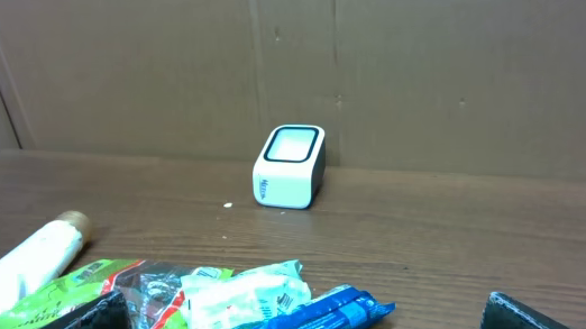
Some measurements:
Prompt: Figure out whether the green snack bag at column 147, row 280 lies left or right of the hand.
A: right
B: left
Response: B

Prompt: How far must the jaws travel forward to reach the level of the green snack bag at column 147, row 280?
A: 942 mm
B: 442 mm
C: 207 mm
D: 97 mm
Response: C

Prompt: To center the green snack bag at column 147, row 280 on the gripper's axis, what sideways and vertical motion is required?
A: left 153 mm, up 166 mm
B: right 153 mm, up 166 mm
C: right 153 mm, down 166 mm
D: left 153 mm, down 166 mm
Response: D

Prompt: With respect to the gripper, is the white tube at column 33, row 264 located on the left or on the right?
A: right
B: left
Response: B

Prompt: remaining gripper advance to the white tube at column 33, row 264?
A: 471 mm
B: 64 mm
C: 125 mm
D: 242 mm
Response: D

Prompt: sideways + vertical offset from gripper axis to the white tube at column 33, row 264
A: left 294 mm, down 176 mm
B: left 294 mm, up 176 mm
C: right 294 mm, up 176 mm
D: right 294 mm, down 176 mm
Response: A

